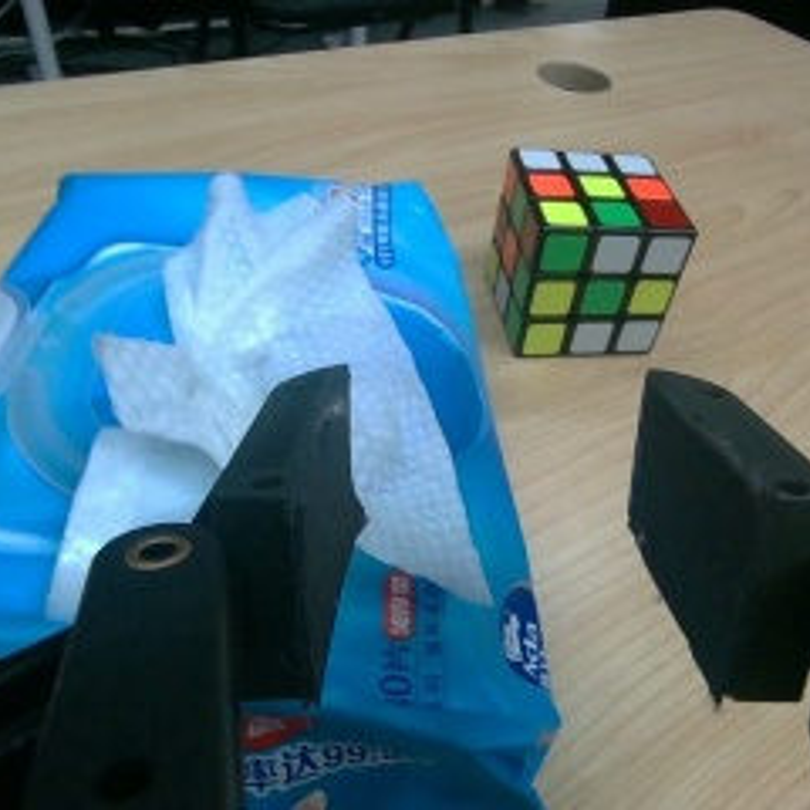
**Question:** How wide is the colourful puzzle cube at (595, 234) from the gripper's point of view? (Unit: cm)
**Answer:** ~7.0cm

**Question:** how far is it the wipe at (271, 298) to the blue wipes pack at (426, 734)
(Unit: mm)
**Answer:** ~107mm

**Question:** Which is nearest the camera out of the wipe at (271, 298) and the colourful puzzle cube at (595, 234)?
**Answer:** The wipe

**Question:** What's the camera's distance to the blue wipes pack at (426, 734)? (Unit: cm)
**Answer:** ~11.9cm

